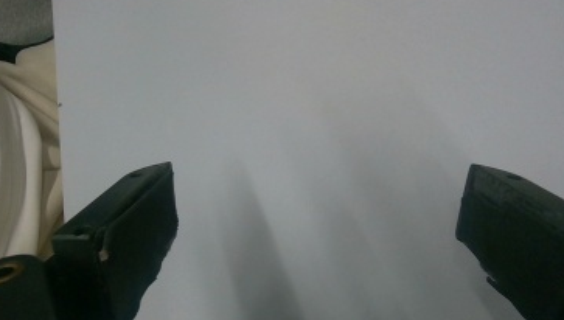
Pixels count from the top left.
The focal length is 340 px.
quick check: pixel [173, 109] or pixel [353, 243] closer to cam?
pixel [353, 243]
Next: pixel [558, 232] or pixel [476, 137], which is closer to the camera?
That's pixel [558, 232].
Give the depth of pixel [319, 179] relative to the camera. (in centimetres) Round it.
About 15 cm from the camera.
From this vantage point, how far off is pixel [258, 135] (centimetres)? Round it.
Approximately 17 cm.
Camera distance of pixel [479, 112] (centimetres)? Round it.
It's roughly 16 cm from the lens.
